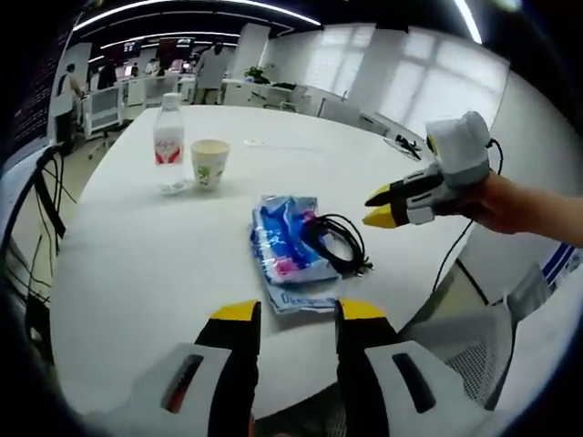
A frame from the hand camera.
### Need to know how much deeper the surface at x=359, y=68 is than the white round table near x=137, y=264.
Roughly 245.9 cm farther from the camera.

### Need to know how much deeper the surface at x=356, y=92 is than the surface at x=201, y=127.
Roughly 227.2 cm farther from the camera.

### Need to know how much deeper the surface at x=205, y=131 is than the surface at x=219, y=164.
Roughly 23.8 cm farther from the camera.

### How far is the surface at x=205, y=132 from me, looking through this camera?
It's 53.9 cm away.

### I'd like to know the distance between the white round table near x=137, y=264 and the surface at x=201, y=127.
Roughly 54.8 cm.

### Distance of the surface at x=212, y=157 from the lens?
The camera is 29.1 cm from the surface at x=212, y=157.

